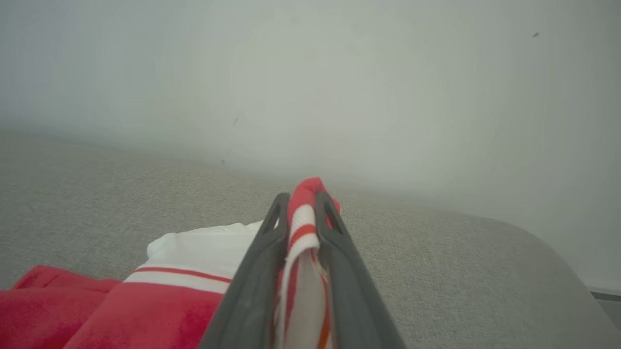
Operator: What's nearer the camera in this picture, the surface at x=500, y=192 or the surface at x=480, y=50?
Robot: It's the surface at x=480, y=50.
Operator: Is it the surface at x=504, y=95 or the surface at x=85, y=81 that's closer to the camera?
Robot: The nearer one is the surface at x=504, y=95.
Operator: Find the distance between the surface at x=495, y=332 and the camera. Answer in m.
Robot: It's about 0.185 m away.
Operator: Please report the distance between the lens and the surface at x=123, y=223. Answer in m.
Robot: Depth: 0.226 m.
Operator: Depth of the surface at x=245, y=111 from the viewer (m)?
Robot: Looks like 0.383 m.
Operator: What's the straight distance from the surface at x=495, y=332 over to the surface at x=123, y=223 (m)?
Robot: Roughly 0.345 m.
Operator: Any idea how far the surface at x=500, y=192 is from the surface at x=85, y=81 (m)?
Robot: I'd say 0.742 m.
